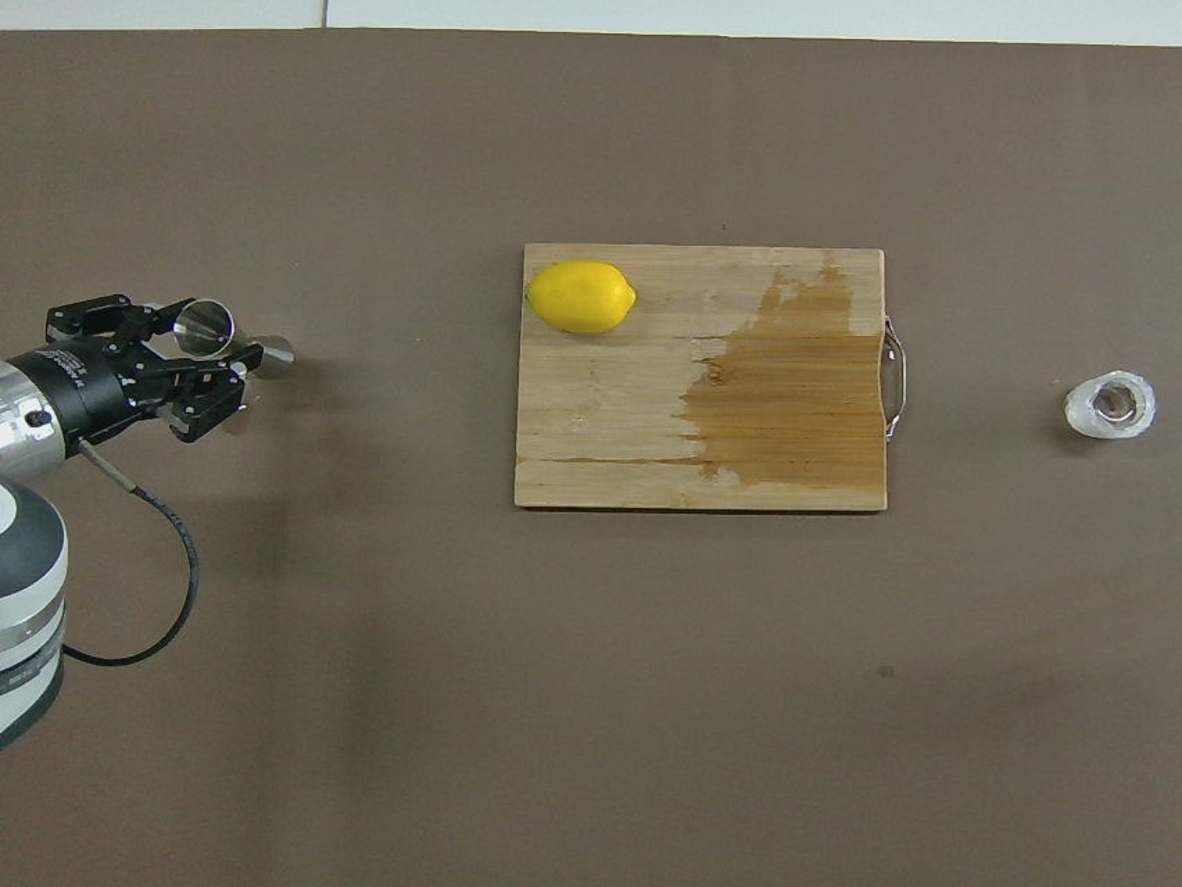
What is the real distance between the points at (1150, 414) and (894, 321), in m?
0.240
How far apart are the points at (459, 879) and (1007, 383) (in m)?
0.658
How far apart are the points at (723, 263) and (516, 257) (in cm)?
19.5
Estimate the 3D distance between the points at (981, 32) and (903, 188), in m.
0.179
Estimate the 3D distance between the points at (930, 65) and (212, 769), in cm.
91.8
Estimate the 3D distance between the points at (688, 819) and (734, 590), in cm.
20.0
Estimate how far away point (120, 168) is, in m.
0.907
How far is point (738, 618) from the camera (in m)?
0.854
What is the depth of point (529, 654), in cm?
85.1
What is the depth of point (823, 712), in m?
0.846
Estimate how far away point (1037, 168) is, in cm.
92.5
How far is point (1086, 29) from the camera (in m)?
0.939
